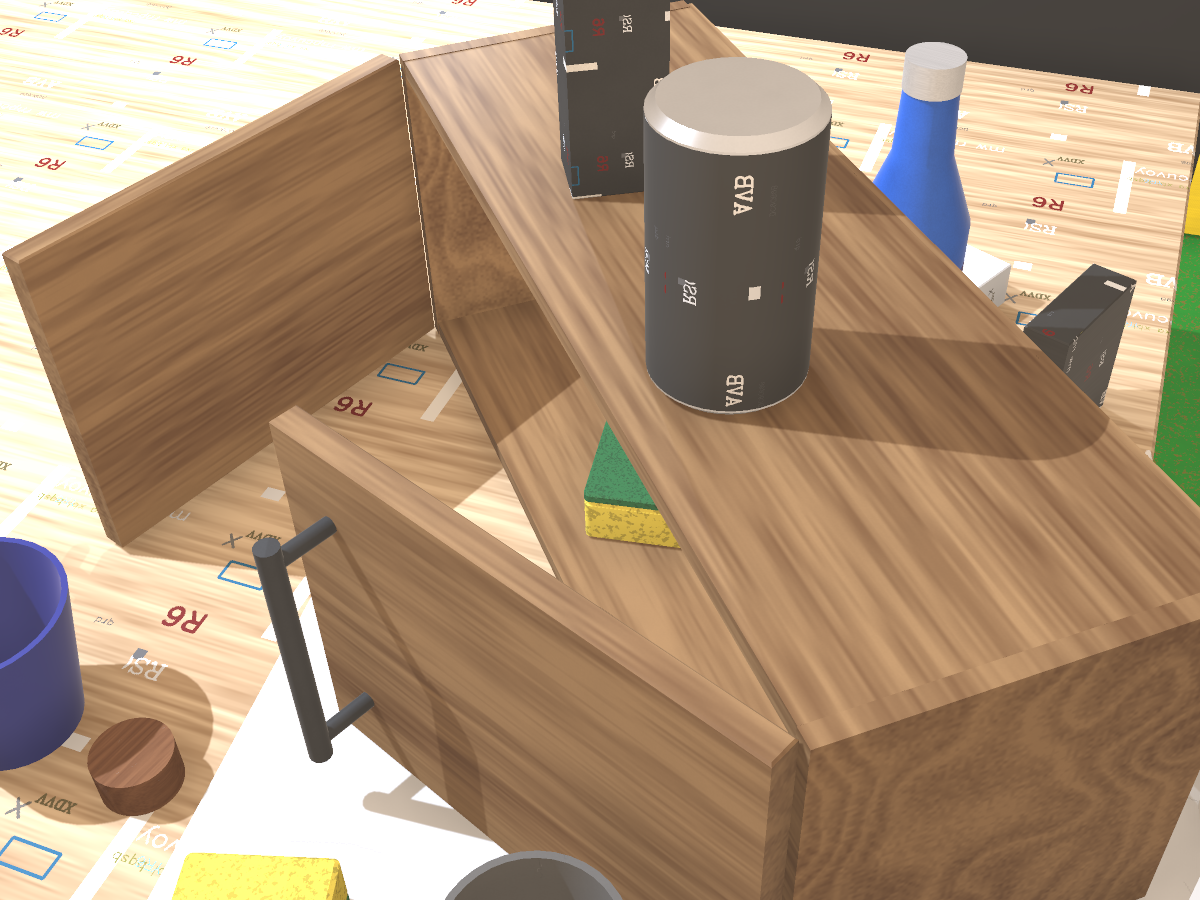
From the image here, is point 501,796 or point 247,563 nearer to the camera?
point 501,796

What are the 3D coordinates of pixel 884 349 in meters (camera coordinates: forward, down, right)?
(0.578, -0.041, 0.117)

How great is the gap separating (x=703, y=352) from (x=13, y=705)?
0.35 m

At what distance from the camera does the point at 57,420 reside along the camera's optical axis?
0.86 metres

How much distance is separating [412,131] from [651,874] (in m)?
0.47

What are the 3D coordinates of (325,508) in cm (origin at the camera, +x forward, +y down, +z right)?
(56.1, 2.3, -11.0)

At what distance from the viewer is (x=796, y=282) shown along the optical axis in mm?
513

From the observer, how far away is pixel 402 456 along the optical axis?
2.712ft

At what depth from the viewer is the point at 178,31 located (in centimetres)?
126.5

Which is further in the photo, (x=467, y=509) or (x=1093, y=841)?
(x=467, y=509)

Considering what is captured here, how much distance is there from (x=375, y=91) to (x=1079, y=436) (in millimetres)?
441

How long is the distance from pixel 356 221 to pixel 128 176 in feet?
1.16

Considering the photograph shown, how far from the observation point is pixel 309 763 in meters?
0.66

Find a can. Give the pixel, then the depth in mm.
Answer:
(732, 230), 488 mm

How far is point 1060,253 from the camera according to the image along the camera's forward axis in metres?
0.96

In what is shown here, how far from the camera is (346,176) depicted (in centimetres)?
79.1

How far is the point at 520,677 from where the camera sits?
517mm

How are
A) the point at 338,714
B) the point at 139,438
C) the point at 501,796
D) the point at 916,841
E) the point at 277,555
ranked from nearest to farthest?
the point at 916,841
the point at 277,555
the point at 501,796
the point at 338,714
the point at 139,438
